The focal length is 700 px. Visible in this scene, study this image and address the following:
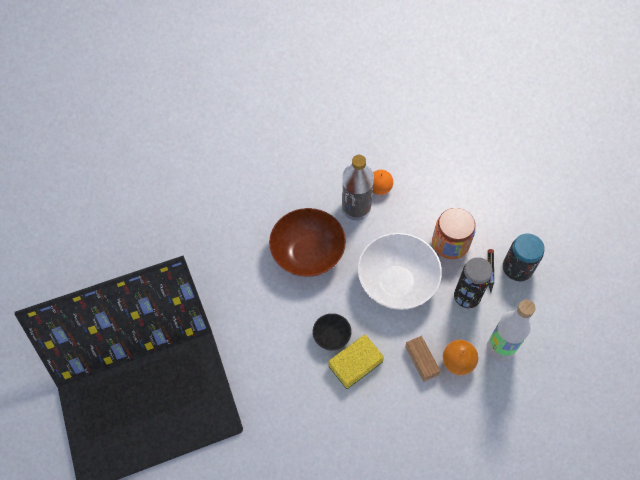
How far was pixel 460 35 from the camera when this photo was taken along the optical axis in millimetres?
1893

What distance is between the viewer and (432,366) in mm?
1436

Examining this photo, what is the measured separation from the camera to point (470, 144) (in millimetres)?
1726

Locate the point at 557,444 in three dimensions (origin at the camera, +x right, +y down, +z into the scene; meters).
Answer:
(0.474, 0.408, 1.388)

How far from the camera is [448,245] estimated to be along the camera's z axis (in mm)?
1523

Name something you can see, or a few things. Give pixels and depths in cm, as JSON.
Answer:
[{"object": "bottle", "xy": [511, 332], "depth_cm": 133.8}]

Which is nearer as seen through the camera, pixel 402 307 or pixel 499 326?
pixel 499 326

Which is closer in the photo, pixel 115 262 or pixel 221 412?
pixel 221 412

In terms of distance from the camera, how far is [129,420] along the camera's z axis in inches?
55.63

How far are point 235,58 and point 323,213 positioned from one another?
1.852 ft

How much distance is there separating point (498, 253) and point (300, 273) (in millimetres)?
454

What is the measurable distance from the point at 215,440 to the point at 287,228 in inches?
19.42

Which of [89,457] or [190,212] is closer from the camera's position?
[89,457]

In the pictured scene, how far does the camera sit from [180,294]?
142.3cm

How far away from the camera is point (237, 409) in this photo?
1432 mm

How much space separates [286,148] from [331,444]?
0.728 m

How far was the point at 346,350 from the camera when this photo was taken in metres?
1.451

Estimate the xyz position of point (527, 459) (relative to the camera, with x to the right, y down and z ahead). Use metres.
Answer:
(0.410, 0.434, 1.376)
